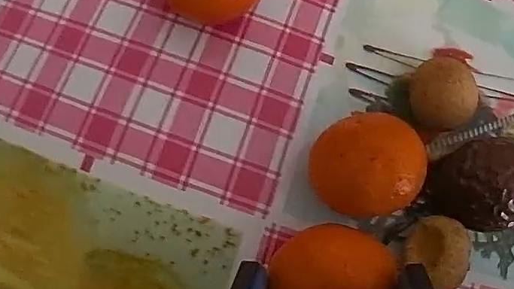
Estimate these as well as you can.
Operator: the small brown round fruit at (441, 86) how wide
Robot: 1.0 inches
